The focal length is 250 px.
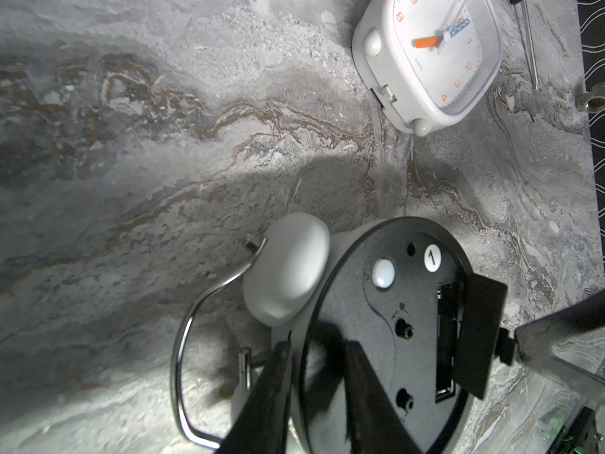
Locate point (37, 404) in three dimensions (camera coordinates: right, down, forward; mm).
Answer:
(-90, 57, 96)

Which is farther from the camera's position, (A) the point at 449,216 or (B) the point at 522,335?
(A) the point at 449,216

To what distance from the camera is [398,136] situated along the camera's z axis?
0.558 feet

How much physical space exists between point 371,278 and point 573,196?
415 mm

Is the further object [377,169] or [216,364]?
[377,169]

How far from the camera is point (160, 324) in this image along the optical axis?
0.364ft

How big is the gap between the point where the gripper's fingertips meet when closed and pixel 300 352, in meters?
0.015

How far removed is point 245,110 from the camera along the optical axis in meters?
0.124

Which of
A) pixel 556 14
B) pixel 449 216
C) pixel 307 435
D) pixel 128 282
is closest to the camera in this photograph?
pixel 307 435

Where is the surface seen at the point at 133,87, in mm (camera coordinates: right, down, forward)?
(-67, -52, 104)

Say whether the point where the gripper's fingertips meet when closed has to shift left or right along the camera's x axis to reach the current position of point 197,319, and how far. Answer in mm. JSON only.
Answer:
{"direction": "left", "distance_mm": 52}

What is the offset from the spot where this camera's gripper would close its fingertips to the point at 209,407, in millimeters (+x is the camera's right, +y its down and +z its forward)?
(-48, 29, 23)

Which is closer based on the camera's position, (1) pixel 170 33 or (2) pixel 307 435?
(2) pixel 307 435

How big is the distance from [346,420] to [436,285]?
0.066 meters

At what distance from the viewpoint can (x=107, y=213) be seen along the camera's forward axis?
0.102 meters

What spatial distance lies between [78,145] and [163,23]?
5.8 cm

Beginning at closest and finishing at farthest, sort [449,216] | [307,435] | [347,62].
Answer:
[307,435] → [347,62] → [449,216]

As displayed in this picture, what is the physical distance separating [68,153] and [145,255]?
43mm

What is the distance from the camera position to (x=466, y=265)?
0.127 m

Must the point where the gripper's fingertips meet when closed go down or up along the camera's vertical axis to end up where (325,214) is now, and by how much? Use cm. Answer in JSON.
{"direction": "up", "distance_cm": 5.3}

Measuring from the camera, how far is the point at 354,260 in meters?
0.093

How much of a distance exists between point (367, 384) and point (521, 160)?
0.989 feet

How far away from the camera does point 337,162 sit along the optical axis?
148mm

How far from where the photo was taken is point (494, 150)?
0.745 ft

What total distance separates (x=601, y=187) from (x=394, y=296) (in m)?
0.592

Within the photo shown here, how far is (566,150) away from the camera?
31.0cm

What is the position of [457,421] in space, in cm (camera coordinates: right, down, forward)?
(7.4, 8.6, 12.0)
